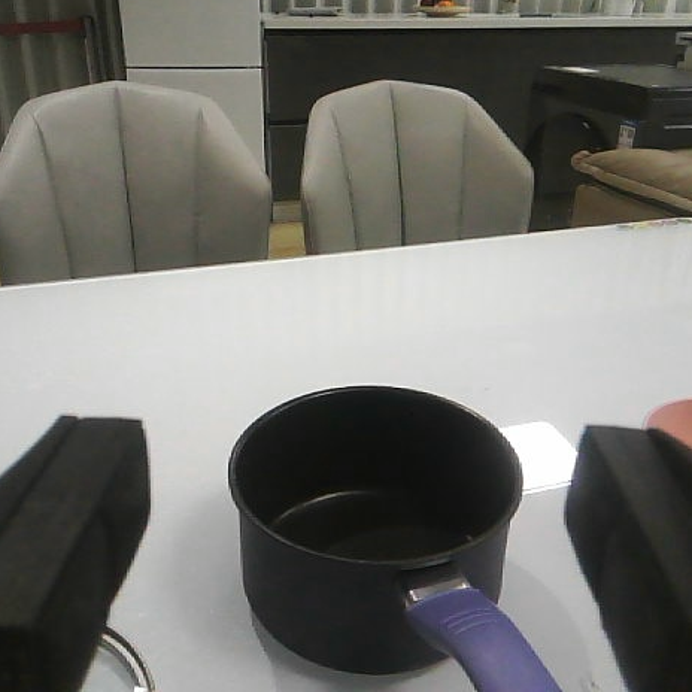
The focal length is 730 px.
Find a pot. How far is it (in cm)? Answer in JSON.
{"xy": [378, 494], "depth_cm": 52.0}
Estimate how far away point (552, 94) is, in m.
2.37
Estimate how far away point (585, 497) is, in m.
0.10
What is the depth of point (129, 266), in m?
1.38
